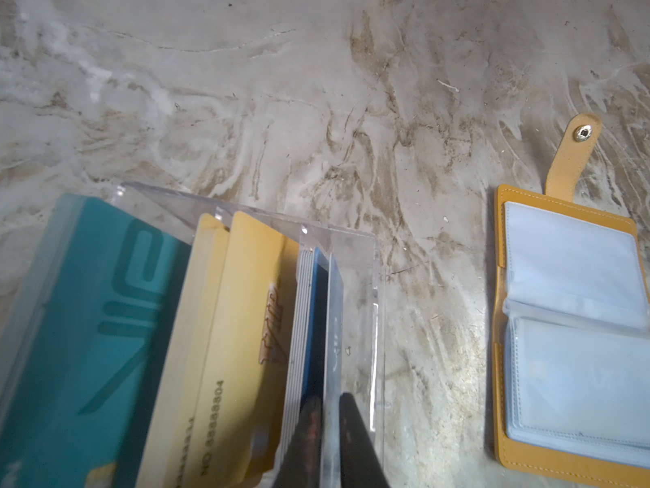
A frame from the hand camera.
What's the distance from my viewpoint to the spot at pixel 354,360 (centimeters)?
14.6 cm

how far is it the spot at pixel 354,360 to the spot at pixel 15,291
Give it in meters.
0.178 m

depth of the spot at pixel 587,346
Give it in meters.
0.153 m

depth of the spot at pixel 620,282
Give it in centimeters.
17.2 cm

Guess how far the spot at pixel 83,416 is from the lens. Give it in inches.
2.9 in

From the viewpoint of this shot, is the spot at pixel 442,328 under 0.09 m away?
no

